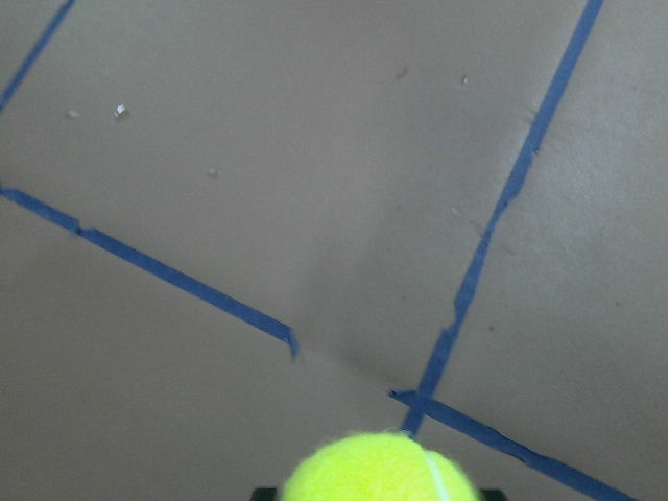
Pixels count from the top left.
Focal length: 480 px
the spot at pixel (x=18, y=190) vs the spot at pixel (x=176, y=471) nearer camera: spot at pixel (x=176, y=471)
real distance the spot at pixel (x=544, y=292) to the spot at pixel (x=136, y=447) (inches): 11
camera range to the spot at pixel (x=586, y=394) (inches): 11
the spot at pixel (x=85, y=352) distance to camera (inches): 13
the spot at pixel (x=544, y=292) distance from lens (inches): 12
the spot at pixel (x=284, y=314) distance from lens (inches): 13
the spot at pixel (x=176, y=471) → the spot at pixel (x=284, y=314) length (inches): 5
